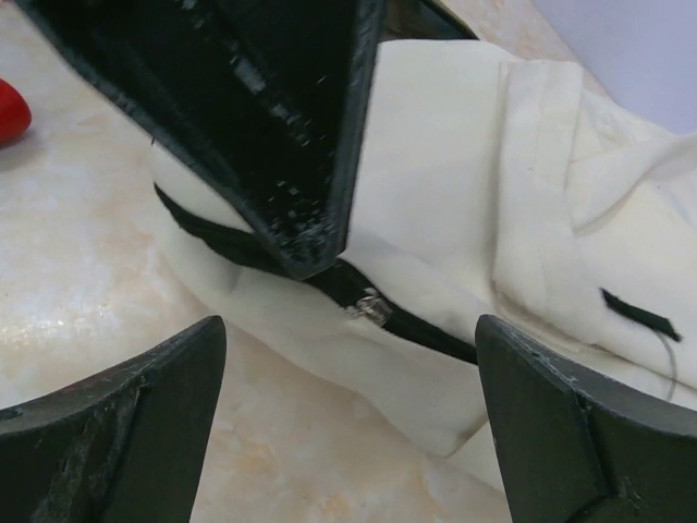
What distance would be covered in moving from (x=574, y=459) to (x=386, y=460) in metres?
0.193

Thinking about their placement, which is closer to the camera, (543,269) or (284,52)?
(284,52)

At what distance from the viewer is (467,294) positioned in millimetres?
176

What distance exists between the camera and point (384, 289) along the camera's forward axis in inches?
6.53

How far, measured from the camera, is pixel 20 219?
269 mm

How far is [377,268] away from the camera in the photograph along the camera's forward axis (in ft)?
0.560

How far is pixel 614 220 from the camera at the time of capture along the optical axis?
0.248m

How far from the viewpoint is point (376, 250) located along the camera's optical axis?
17.8cm

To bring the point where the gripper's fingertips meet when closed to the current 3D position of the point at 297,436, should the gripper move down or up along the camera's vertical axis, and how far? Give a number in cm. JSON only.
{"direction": "down", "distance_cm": 7.2}

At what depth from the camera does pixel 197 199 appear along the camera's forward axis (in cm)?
17.0

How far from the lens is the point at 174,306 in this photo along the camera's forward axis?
0.269 m

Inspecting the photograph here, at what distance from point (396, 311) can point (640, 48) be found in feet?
1.797

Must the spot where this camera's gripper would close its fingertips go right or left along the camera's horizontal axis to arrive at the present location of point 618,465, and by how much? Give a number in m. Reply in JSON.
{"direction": "right", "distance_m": 0.039}

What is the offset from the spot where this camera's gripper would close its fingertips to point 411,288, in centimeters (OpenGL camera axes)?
(2.1, 1.2, -2.0)

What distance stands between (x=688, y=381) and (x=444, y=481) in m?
0.134

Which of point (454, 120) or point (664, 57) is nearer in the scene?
point (454, 120)

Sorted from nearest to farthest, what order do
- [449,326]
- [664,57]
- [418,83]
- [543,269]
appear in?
[449,326] → [543,269] → [418,83] → [664,57]

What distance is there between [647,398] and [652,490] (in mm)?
32

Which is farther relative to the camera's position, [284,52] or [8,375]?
[8,375]

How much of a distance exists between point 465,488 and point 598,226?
0.163m

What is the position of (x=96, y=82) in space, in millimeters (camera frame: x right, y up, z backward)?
(-46, 33, -87)

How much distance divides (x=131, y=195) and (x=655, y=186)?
1.051ft

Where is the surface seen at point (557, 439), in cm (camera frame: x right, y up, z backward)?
(4.0, -3.5, -8.9)

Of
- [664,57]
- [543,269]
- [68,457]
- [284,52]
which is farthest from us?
[664,57]

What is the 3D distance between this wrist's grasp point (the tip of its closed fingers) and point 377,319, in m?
0.013

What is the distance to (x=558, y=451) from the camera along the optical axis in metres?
0.088

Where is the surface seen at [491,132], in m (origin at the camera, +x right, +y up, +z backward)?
(0.080, 0.072, -0.259)
